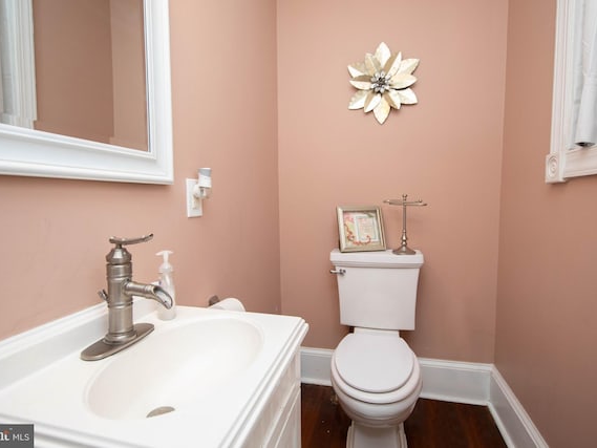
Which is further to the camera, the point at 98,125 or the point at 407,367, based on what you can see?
the point at 407,367

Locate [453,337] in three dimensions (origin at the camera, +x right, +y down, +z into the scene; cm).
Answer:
(86, 63, 173)

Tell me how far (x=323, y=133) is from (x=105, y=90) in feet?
4.08

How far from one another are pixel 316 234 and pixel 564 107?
1.22 m

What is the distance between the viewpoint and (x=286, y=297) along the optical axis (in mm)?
1939

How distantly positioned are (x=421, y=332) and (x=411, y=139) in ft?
3.55

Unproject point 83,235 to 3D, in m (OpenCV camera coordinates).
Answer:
(-0.47, 0.03, 0.68)

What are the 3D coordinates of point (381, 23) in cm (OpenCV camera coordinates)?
(45, -109, 169)

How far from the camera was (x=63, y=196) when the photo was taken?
63 cm

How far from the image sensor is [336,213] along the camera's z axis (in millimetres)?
1816

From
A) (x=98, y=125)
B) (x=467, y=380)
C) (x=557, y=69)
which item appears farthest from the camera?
(x=467, y=380)

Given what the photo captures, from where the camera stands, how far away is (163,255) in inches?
33.4

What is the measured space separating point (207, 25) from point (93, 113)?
64cm

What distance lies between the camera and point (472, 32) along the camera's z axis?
1.61 meters

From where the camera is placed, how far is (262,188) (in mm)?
1646

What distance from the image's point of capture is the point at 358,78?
5.65 ft

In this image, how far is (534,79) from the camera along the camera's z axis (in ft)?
4.23

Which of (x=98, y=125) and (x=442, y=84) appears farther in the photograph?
(x=442, y=84)

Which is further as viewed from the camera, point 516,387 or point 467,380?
point 467,380

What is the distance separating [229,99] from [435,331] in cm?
161

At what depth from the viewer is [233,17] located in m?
1.31

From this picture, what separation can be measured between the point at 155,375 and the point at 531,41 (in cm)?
185

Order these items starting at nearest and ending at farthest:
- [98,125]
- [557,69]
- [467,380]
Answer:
[98,125], [557,69], [467,380]
